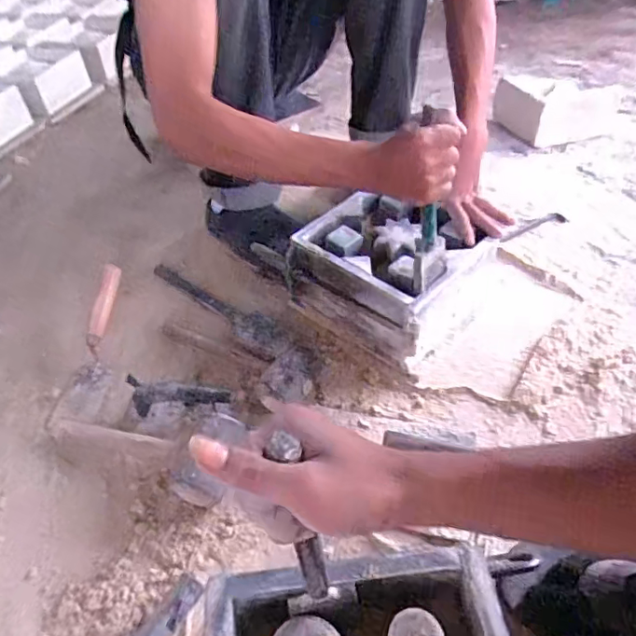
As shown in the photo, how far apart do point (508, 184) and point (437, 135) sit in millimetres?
537

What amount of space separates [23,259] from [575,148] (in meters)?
1.238

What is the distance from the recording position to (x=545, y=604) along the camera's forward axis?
1.724 ft

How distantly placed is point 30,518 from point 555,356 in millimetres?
714

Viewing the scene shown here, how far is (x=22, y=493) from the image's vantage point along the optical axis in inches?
27.38

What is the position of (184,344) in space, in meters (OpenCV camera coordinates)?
(-0.207, 0.041, 0.849)

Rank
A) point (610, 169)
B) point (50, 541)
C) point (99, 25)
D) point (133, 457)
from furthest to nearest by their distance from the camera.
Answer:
point (99, 25), point (610, 169), point (133, 457), point (50, 541)

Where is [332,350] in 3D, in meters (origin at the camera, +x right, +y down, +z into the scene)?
(0.021, 0.047, 0.796)

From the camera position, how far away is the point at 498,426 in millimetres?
698

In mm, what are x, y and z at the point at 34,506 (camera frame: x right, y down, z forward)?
(-351, 234, 680)

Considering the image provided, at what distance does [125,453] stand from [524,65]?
4.584 ft

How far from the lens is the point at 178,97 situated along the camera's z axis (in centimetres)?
65.1

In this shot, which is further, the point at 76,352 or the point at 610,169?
the point at 610,169

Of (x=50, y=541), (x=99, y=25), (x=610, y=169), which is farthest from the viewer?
(x=99, y=25)

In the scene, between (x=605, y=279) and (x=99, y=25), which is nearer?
(x=605, y=279)

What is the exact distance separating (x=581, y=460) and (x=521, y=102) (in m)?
1.014

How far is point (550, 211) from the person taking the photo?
0.990 m

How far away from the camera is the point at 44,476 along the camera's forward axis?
0.713 m

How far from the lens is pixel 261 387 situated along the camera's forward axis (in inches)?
27.41

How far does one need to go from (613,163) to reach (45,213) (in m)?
1.246

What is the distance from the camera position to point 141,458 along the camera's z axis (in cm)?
70.3

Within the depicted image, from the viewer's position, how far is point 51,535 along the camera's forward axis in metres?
0.648

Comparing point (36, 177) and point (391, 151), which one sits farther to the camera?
point (36, 177)
